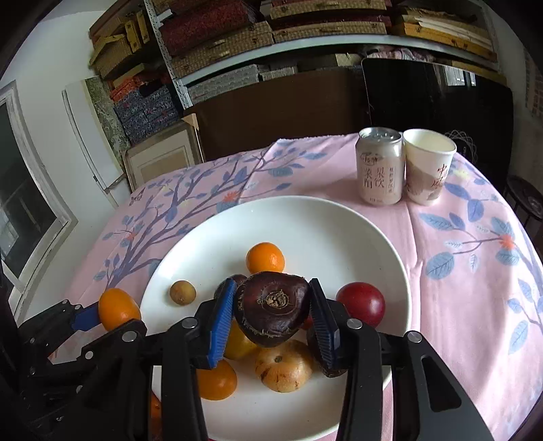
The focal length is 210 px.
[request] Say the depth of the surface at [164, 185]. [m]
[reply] 0.473 m.
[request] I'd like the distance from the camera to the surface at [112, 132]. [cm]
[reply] 102.1 cm.
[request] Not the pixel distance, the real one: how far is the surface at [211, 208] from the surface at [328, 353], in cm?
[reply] 31.5 cm.
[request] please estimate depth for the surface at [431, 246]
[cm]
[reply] 17.7 cm.
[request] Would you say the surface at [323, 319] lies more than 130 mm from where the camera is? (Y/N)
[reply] N.
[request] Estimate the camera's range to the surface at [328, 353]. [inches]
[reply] 2.8 in.
